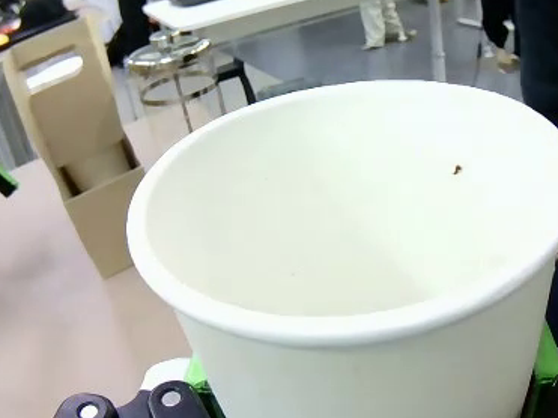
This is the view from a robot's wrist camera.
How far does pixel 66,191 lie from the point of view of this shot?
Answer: 53.0cm.
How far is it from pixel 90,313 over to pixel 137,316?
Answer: 5.1cm.
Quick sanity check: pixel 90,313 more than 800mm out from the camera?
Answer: Nope.
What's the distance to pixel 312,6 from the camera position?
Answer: 154.3cm.
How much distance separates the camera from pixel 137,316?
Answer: 46.3cm.
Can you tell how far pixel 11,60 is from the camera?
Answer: 45.9cm.
